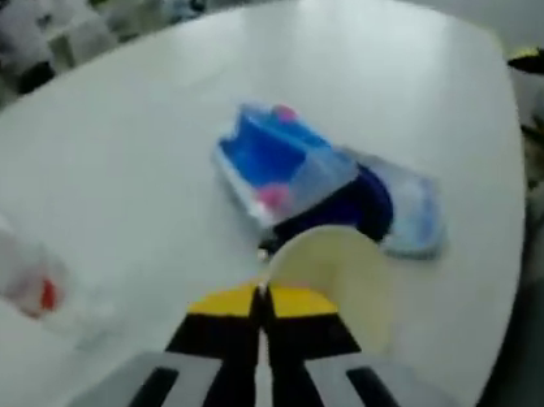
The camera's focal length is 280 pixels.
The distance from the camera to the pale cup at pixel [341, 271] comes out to 0.128 metres.
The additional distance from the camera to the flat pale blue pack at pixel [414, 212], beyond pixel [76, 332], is 0.064 metres.
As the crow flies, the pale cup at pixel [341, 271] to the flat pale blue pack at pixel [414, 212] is 0.167 metres.
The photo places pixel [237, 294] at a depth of 0.110 metres.
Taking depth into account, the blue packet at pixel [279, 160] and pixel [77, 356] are 0.258 metres apart.
